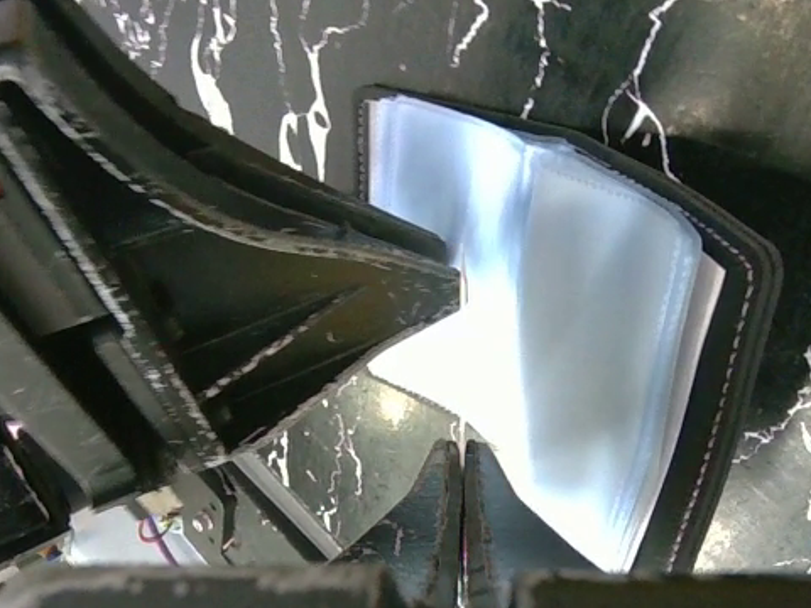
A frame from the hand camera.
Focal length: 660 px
Left or right: where is the card holder located at 602,330 relative to the jaws?
right
How much distance separates the camera from the card holder located at 602,330, in m?
~0.151 m
